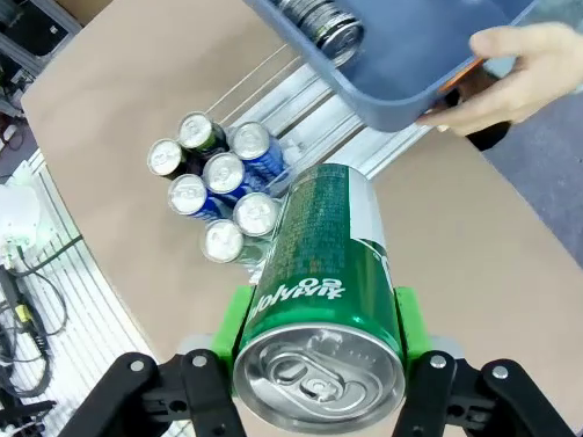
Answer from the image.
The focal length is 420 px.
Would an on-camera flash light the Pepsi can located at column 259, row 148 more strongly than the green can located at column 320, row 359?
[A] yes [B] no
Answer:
[B]
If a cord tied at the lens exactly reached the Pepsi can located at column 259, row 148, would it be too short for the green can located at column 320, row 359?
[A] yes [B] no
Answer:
[B]
